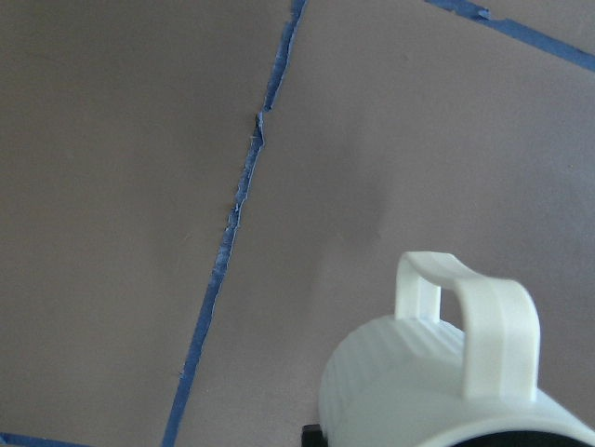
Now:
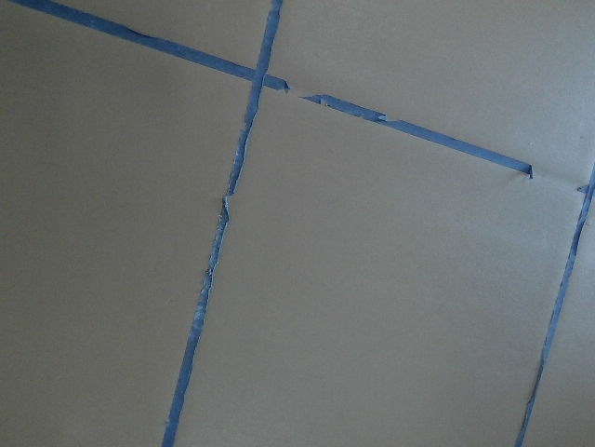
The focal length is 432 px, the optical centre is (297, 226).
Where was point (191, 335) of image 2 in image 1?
[212, 281]
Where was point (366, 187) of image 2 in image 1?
[449, 112]
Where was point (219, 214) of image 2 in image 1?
[252, 135]
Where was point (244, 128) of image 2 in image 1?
[289, 20]
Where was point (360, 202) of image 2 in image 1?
[437, 132]
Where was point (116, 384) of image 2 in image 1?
[125, 326]
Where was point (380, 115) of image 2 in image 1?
[481, 11]
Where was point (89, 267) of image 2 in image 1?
[92, 190]
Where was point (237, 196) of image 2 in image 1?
[275, 113]
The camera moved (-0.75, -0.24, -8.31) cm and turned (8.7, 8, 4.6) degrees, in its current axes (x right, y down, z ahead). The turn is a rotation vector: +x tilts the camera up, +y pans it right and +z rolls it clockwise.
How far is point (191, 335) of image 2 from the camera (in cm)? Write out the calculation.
Match in image 1: (212, 281)
Lens distortion: small
With the camera's turn undone = (212, 281) rotated by (-8.7, -8, -4.6) degrees = (151, 363)
Disparity in x = 151 - 191 = -40 px
Pixels from centre = 151 - 297 = -146 px
Depth = (focal length · move right - pixels from centre · move ahead) / disparity = (432 · (-0.75) - (-146) · (-8.31)) / (-40) = (-324 - 1213.26) / (-40) = -1537.26 / (-40) = 38.4 cm
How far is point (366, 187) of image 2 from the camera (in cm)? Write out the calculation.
Match in image 1: (449, 112)
Lens distortion: small
With the camera's turn undone = (449, 112) rotated by (-8.7, -8, -4.6) degrees = (374, 174)
Disparity in y = 174 - 187 = -13 px
Pixels from centre = 174 - 226 = -52 px
Depth = (focal length · move down - pixels from centre · move ahead) / disparity = (432 · (-0.24) - (-52) · (-8.31)) / (-13) = (-103.68 - 432.12) / (-13) = -535.8 / (-13) = 41.2 cm
